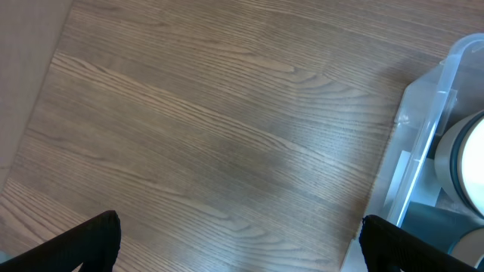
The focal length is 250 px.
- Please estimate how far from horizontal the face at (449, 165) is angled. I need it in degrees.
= 81
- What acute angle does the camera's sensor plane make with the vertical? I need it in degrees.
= 81
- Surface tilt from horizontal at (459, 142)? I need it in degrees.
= 86
